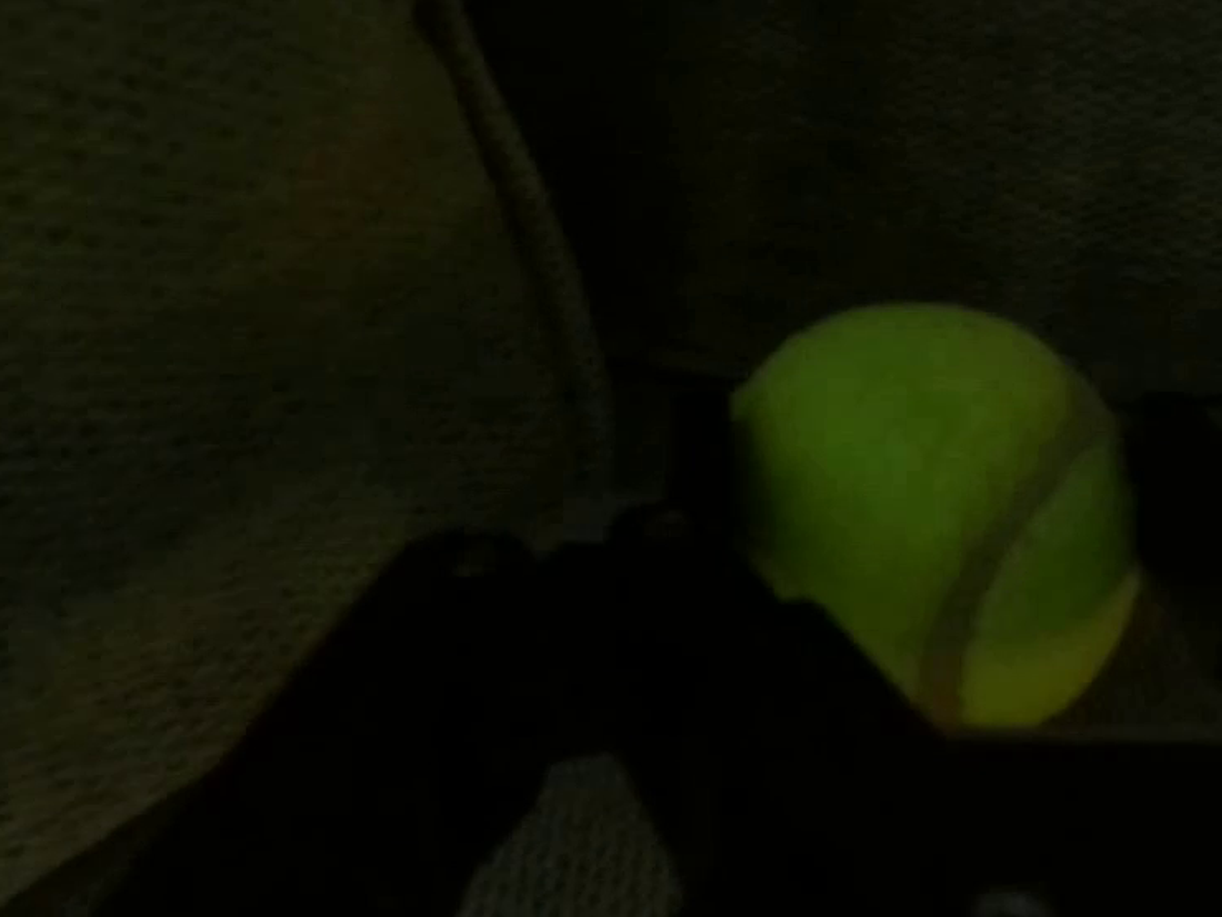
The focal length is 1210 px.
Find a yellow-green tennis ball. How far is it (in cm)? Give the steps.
Pixel: (933, 484)
Endpoints: (772, 355), (1119, 638)
Size in the image = √((1119 − 772)² + (638 − 355)²) = 448 px
True size ≈ 5.8 cm
Distance from the camera = focal length × true size ÷ size in the image = 1210 × 5.8 ÷ 448 = 15.7 cm
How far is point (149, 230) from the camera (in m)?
0.141
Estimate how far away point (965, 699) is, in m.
0.151
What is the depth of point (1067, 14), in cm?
22.1
